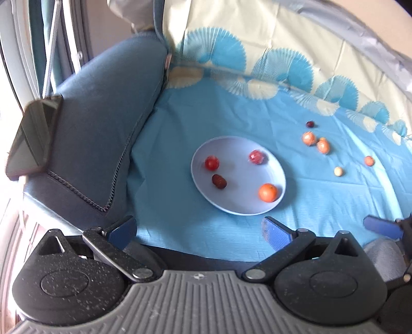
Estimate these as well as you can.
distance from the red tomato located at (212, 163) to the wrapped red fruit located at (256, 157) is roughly 10.5 centimeters
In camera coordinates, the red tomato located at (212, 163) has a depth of 38.5 centimeters.
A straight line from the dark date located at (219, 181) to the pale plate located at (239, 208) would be 6.4 centimeters long.
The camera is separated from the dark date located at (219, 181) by 36.5 centimeters.
